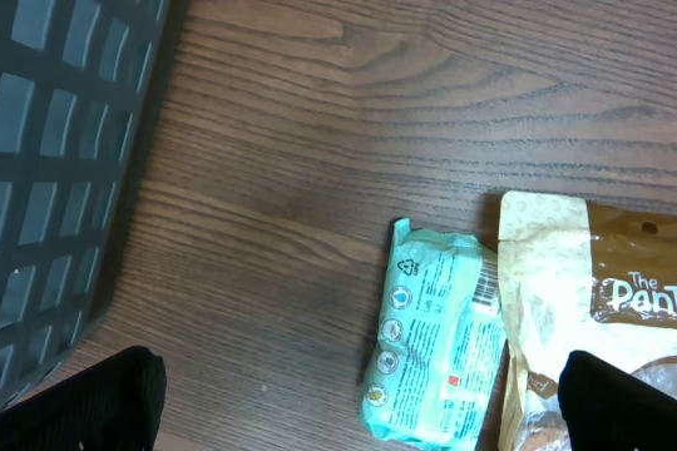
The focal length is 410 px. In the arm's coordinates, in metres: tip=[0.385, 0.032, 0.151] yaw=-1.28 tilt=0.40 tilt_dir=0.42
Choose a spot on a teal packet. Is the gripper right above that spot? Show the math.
Teal packet: pixel (434, 365)
Going straight down, the gripper lands at: (369, 266)
Gap right in the picture ≈ 0.037 m
Gap up in the picture ≈ -0.050 m
Picture right, in the arm's axes = (cos(yaw), sin(yaw)) = (cos(-1.28), sin(-1.28)) = (0.287, -0.958)
Picture up, in the arm's axes = (-sin(yaw), cos(yaw)) = (0.958, 0.287)
Move = gap right · picture right + gap up · picture up = 0.037 · (0.287, -0.958) + (-0.050) · (0.958, 0.287) = (-0.037, -0.050) m
New position = tip + move = (0.385, 0.032) + (-0.037, -0.050) = (0.348, -0.018) m
Distance to move = √((-0.037)² + (-0.050)²) = 0.062 m
Lined up (within 0.02 m)? 0.062 ≥ 0.02, so no
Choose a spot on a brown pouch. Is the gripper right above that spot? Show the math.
Brown pouch: pixel (628, 282)
Going straight down, the gripper lands at: (369, 266)
Gap right in the picture ≈ 0.128 m
Gap up in the picture ≈ 0.001 m
Picture right, in the arm's axes = (cos(yaw), sin(yaw)) = (cos(-1.28), sin(-1.28)) = (0.287, -0.958)
Picture up, in the arm's axes = (-sin(yaw), cos(yaw)) = (0.958, 0.287)
Move = gap right · picture right + gap up · picture up = 0.128 · (0.287, -0.958) + 0.001 · (0.958, 0.287) = (0.038, -0.122) m
New position = tip + move = (0.385, 0.032) + (0.038, -0.122) = (0.423, -0.090) m
Distance to move = √(0.038² + (-0.122)²) = 0.128 m
Lined up (within 0.02 m)? 0.128 ≥ 0.02, so no
